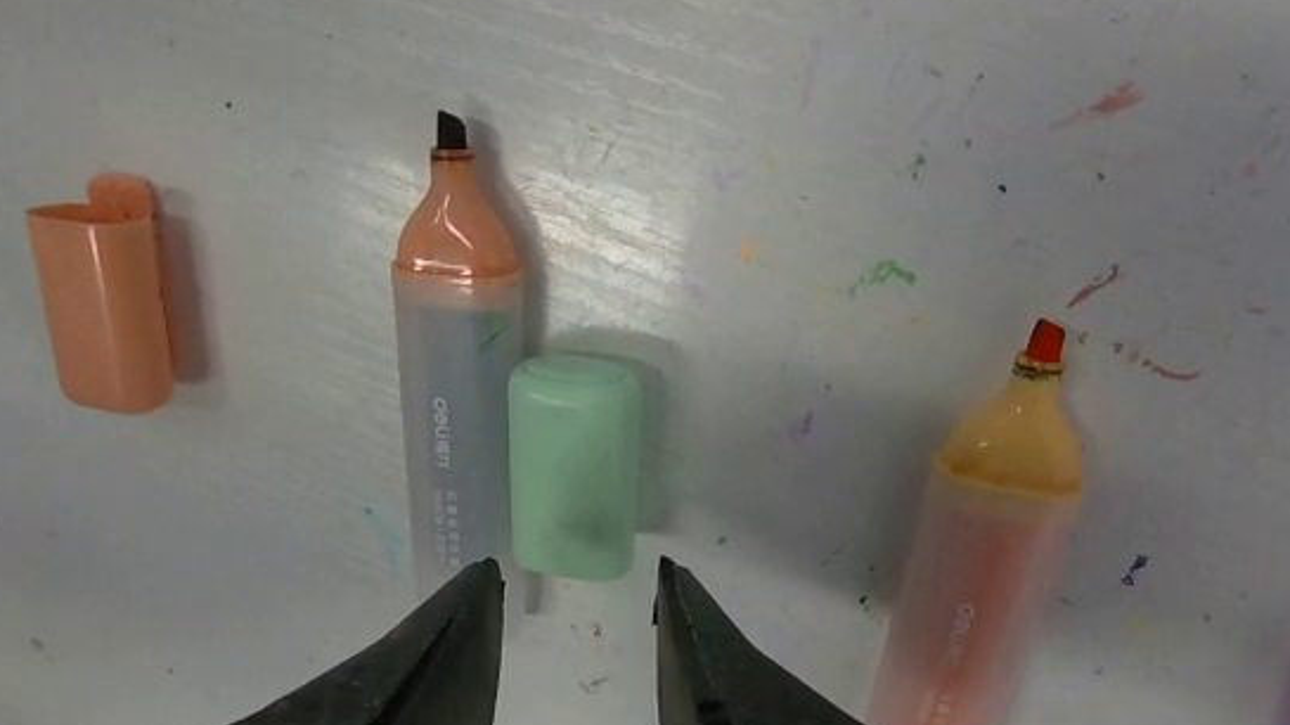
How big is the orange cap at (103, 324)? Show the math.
Real size ≈ 4.5 cm
Edges: (89, 187), (112, 411)
Size in pixels = √((112 - 89)² + (411 - 187)²) = 225 px
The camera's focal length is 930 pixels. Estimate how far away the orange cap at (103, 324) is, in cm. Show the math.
Depth = focal length × real size / size in pixels = 930 × 4.5 / 225 = 18.6 cm
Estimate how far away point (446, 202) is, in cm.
15.7
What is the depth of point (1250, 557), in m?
0.156
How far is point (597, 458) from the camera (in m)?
0.167
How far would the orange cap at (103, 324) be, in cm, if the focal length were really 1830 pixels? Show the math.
Depth = focal length × real size / size in pixels = 1830 × 4.5 / 225 = 36.6 cm
